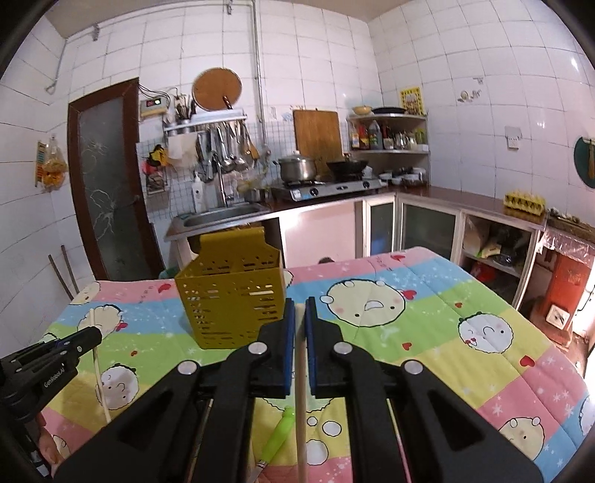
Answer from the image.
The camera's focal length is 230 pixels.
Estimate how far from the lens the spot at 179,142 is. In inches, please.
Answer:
47.3 in
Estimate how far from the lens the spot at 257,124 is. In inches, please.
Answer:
60.1 in
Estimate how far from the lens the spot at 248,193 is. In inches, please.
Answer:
62.9 in
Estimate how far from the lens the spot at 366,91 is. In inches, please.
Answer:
72.7 in
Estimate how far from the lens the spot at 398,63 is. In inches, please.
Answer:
61.5 in
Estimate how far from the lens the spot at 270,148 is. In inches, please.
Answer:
64.3 in
